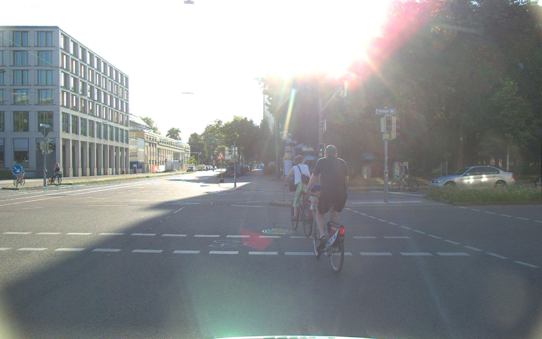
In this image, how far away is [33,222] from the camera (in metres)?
11.7

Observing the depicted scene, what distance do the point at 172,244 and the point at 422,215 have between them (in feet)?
25.9

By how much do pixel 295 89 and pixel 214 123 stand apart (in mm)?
30811

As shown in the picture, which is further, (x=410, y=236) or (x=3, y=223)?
(x=3, y=223)

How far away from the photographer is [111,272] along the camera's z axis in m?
6.56

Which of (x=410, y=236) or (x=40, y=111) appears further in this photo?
(x=40, y=111)

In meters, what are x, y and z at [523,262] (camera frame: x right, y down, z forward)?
(4.04, 1.48, 7.42)

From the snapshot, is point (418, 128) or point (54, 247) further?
point (418, 128)

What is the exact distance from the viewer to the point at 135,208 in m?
15.8

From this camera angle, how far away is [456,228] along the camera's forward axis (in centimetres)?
1097

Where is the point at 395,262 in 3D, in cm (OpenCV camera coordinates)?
(195, 147, 737)

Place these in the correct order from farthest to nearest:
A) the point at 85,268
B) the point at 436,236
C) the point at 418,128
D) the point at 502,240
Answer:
the point at 418,128 → the point at 436,236 → the point at 502,240 → the point at 85,268

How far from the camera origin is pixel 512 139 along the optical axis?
107 ft

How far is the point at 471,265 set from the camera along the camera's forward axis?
23.7ft

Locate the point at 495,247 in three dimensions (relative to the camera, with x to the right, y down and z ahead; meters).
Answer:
(4.19, 1.45, 8.68)

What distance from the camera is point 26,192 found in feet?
85.8

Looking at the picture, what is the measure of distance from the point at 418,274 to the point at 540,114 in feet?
121

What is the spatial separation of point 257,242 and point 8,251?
446cm

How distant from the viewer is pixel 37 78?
239 ft

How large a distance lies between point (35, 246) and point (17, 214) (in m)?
6.11

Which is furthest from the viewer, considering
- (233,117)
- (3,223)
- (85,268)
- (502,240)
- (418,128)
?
(233,117)

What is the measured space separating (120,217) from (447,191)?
12.0 m

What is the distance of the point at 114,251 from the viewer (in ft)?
26.4
